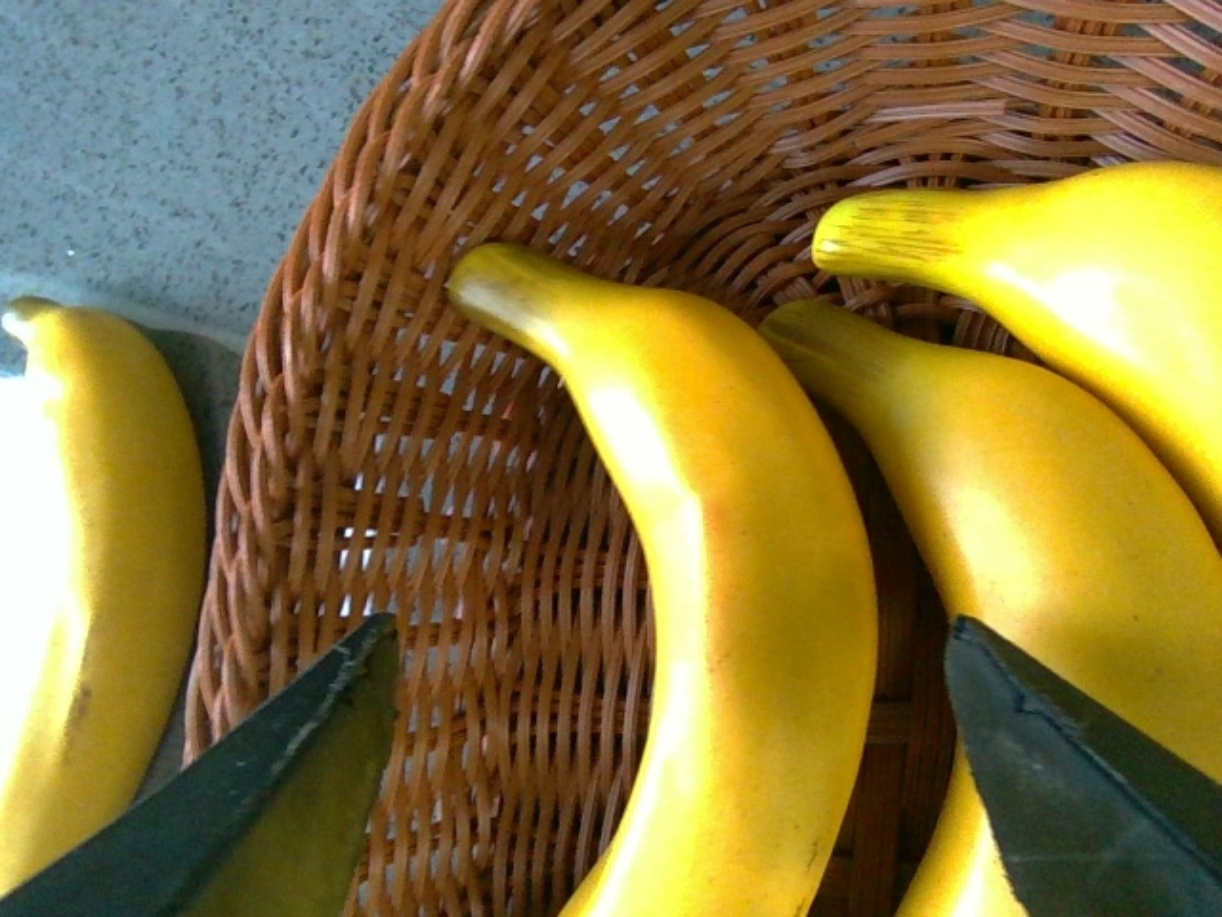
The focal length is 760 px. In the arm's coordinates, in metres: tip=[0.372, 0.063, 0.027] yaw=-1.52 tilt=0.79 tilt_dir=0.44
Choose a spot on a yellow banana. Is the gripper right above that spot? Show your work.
Yellow banana: at (728, 472)
Going straight down, the gripper lands at: (699, 635)
Offset right in the image ≈ 0.005 m
Offset up in the image ≈ 0.025 m
Image right, in the arm's axes = (cos(yaw), sin(yaw)) = (cos(-1.52), sin(-1.52)) = (0.051, -0.999)
Image up, in the arm's axes = (-sin(yaw), cos(yaw)) = (0.999, 0.051)
Move = offset right × image right + offset up × image up = 0.005 × (0.051, -0.999) + 0.025 × (0.999, 0.051) = (0.025, -0.004) m
Target = tip + move = (0.372, 0.063) + (0.025, -0.004) = (0.397, 0.059) m
Length of the move = √(0.025² + (-0.004)²) = 0.025 m
Lined up (within 0.02 m)? 0.025 ≥ 0.02, so no
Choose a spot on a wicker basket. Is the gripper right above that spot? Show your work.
Wicker basket: at (669, 142)
Going straight down, the gripper lands at: (699, 635)
Offset right in the image ≈ -0.009 m
Offset up in the image ≈ 0.096 m
Image right, in the arm's axes = (cos(yaw), sin(yaw)) = (cos(-1.52), sin(-1.52)) = (0.051, -0.999)
Image up, in the arm's axes = (-sin(yaw), cos(yaw)) = (0.999, 0.051)
Move = offset right × image right + offset up × image up = -0.009 × (0.051, -0.999) + 0.096 × (0.999, 0.051) = (0.095, 0.014) m
Target = tip + move = (0.372, 0.063) + (0.095, 0.014) = (0.467, 0.077) m
Length of the move = √(0.095² + 0.014²) = 0.096 m
Lined up (within 0.02 m)? 0.096 ≥ 0.02, so no
